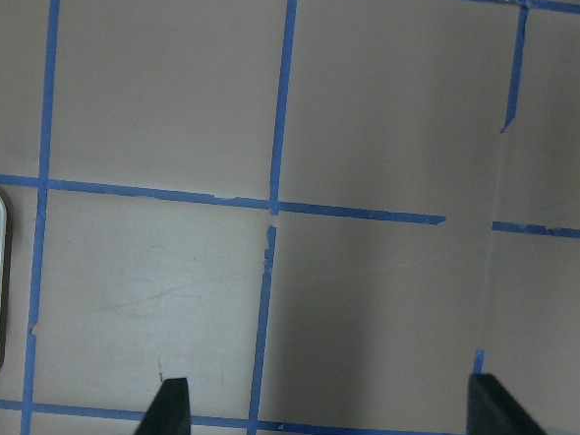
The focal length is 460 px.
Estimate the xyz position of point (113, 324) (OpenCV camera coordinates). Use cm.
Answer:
(-18.7, 11.3, 48.3)

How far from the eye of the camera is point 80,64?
466 mm

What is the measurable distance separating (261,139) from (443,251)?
8.99 inches

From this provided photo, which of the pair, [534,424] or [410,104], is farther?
[410,104]

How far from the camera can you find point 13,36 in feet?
1.515

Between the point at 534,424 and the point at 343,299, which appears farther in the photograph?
the point at 343,299

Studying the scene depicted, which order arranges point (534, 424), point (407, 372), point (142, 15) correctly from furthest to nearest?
point (407, 372) → point (142, 15) → point (534, 424)

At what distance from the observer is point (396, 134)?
482mm

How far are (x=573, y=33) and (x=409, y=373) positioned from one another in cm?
40.3

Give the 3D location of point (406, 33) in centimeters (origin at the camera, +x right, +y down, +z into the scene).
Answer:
(12.1, -19.1, 47.7)

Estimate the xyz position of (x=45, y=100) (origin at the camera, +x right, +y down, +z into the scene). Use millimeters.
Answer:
(-250, -119, 467)

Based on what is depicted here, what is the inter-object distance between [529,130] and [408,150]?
13.2cm

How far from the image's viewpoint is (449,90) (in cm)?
48.1

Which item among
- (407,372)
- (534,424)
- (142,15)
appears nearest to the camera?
(534,424)

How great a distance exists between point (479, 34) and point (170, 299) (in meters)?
0.428

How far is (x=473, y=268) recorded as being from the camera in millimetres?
493

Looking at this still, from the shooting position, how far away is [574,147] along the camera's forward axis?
49.0cm

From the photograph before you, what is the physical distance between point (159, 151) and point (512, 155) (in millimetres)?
373

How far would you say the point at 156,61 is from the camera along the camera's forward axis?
1.538 feet

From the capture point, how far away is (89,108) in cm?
46.9

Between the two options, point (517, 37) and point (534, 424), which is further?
point (517, 37)

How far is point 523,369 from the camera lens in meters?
0.502

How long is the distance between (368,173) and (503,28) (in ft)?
0.684
